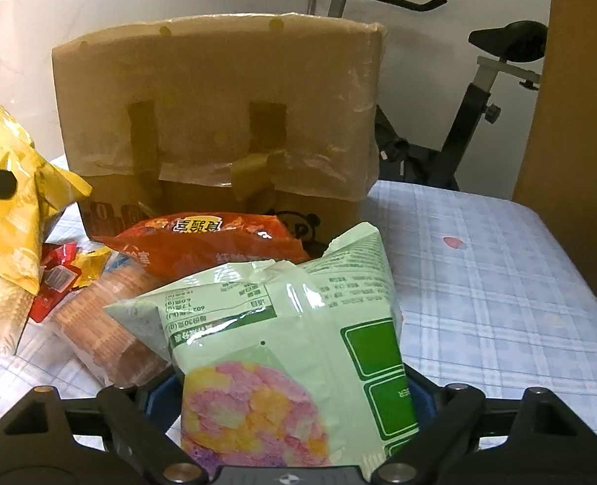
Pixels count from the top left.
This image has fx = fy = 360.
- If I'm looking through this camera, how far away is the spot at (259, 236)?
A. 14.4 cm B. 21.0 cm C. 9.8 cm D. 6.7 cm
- B. 21.0 cm
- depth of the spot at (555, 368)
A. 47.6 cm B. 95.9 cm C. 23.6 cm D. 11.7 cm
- C. 23.6 cm
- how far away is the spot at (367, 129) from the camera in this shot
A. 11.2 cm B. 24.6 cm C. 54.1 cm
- B. 24.6 cm
